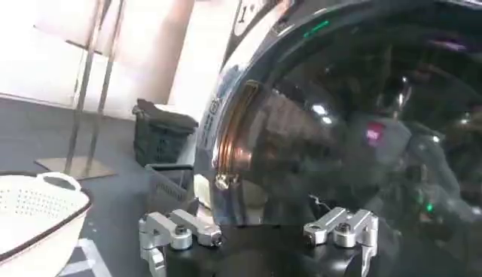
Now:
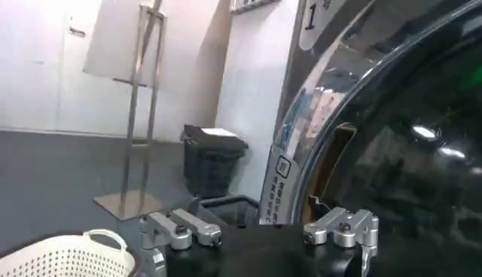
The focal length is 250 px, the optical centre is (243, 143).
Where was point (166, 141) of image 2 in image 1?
[118, 117]
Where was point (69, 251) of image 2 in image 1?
[21, 190]
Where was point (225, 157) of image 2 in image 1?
[175, 132]
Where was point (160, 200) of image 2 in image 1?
[108, 166]
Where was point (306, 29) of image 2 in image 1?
[239, 22]
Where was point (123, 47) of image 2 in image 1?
[82, 11]
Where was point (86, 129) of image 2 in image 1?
[23, 94]
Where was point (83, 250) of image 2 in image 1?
[36, 191]
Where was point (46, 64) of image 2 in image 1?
out of view
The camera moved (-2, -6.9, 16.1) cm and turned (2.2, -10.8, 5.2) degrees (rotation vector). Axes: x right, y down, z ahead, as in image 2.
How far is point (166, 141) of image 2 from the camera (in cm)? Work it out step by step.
In image 1: (118, 117)
Lens distortion: small
Corrected for the turn = (118, 117) rotated by (-2.2, 10.8, -5.2) degrees = (171, 137)
Disparity in x = 171 - 166 = 5 px, too small to triangulate
Depth by eye ≈ 336.9 cm
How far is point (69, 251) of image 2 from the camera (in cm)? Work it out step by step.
In image 1: (21, 190)
Lens distortion: small
Corrected for the turn = (21, 190) rotated by (-2.2, 10.8, -5.2) degrees = (97, 209)
Disparity in y = 209 - 251 = -42 px
Pixels from centre = 209 - 143 = 66 px
Depth = (focal length · move down - pixels from centre · move ahead) / disparity = (250 · (-6.9) - 66 · 16.1) / (-42) = (-1725 - 1062.6) / (-42) = -2787.6 / (-42) = 66.4 cm
